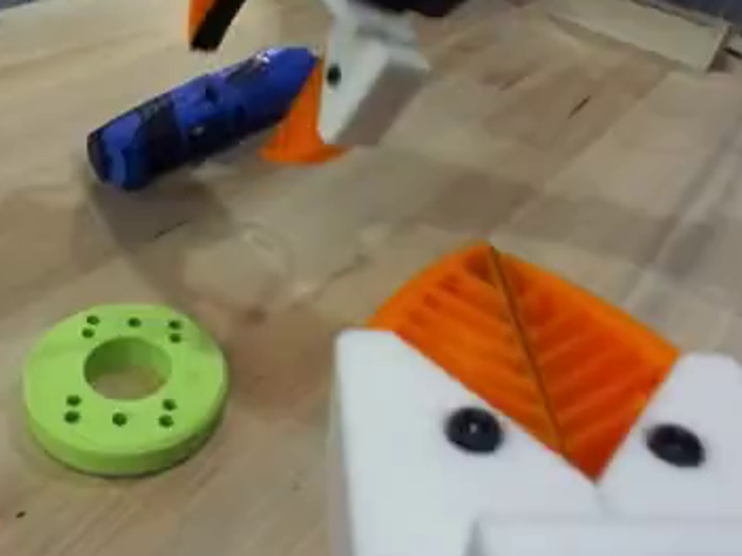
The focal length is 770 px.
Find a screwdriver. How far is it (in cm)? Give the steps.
Pixel: (202, 115)
Edge pixels: (191, 81), (222, 151)
Apparent size = √((222 − 191)² + (151 − 81)²) = 77 px
Real size ≈ 5.0 cm
Distance from the camera = focal length × real size ÷ apparent size = 770 × 5.0 ÷ 77 = 50.0 cm
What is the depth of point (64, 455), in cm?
31.4
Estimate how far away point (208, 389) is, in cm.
34.1
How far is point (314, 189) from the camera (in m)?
0.51
